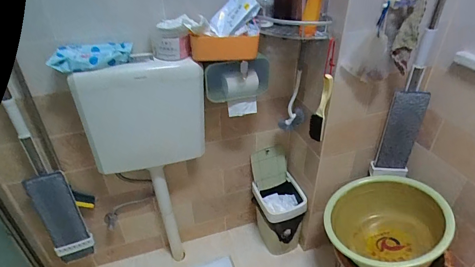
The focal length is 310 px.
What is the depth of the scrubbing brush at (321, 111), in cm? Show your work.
Opposite edges: (328, 73), (313, 140)
Actual size across the line of sight ≈ 22.3 cm
Size in pixels = √((328 − 313)² + (140 − 73)²) = 69 px
Depth = focal length × actual size / size in pixels = 310 × 22.3 / 69 = 100.2 cm
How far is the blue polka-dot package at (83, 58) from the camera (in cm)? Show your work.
Opposite edges: (46, 60), (130, 55)
Actual size across the line of sight ≈ 23.0 cm
Size in pixels = √((130 − 46)² + (60 − 55)²) = 84 px
Depth = focal length × actual size / size in pixels = 310 × 23.0 / 84 = 84.9 cm
